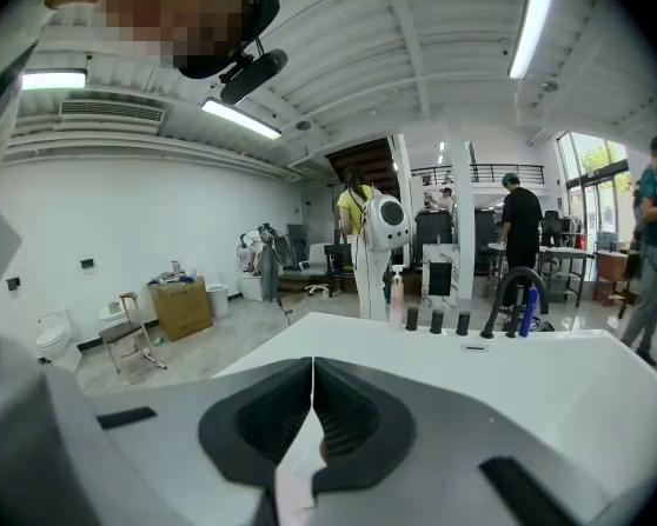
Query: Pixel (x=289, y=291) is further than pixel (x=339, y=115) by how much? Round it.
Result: 1.0 meters
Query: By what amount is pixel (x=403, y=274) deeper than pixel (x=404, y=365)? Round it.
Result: 2.2 meters
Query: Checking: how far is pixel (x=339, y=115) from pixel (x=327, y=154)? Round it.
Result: 1.0 meters
